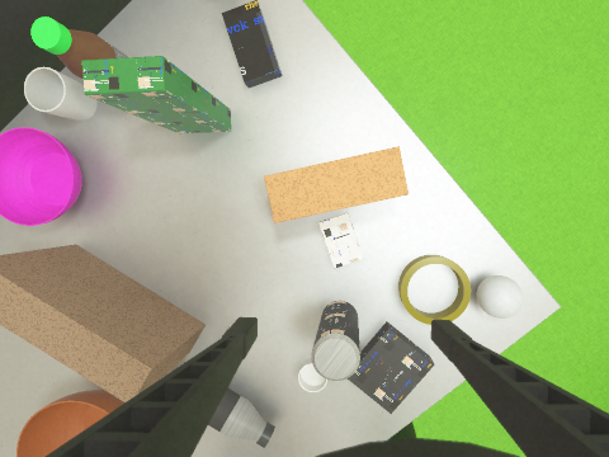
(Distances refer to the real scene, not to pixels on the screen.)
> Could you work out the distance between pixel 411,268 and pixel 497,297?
approximately 11.2 centimeters
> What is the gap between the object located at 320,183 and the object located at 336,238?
approximately 0.7 centimeters
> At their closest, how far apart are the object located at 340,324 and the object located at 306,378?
approximately 4.4 centimeters
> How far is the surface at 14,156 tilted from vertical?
approximately 35°
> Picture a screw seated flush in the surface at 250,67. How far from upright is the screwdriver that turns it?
approximately 0°
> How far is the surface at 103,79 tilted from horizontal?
approximately 0°
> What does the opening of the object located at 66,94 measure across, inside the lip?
approximately 5.2 centimeters
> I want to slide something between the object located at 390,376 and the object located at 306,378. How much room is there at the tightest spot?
approximately 2.7 centimeters
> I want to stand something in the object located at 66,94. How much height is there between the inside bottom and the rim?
approximately 5.3 centimeters
